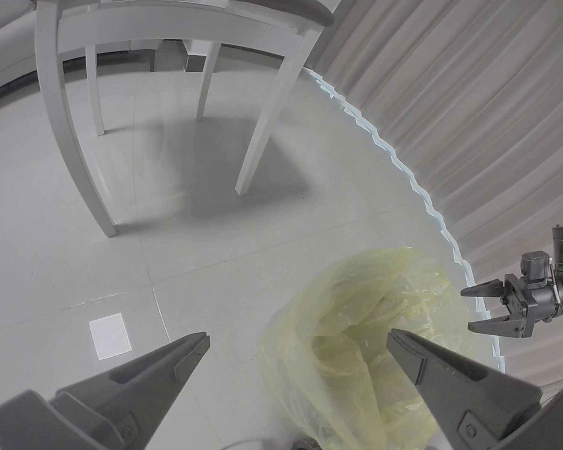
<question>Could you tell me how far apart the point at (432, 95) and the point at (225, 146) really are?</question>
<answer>About 132.4cm.</answer>
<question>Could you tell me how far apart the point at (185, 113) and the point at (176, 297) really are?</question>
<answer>About 63.7cm.</answer>
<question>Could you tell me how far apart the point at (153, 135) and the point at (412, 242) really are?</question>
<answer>About 108.6cm.</answer>
